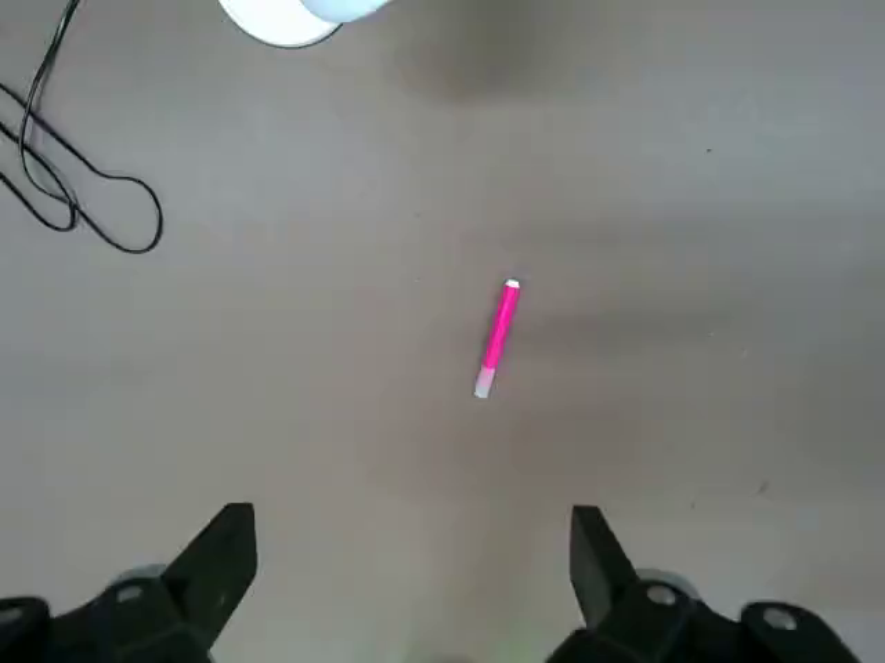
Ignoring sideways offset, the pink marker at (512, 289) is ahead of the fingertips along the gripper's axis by 41.6 cm.
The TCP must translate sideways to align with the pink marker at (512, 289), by 7.1 cm right.
